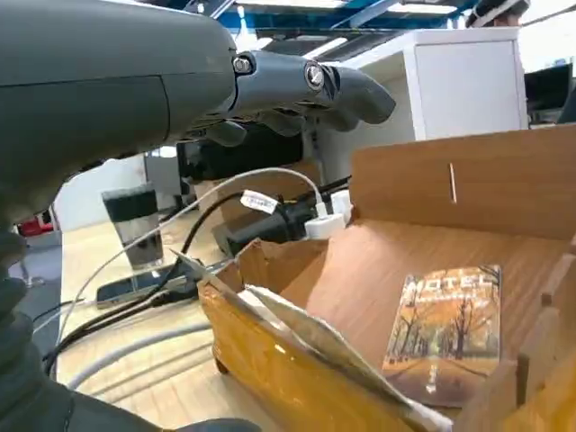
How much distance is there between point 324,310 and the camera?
0.843 ft

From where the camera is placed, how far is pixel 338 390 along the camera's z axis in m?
0.15

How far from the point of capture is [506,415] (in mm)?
112

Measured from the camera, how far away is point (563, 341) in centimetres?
12.8

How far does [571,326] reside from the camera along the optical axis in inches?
5.15

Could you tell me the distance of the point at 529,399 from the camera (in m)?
0.12

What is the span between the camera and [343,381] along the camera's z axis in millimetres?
147

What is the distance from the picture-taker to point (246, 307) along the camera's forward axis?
217mm

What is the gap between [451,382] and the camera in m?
0.17
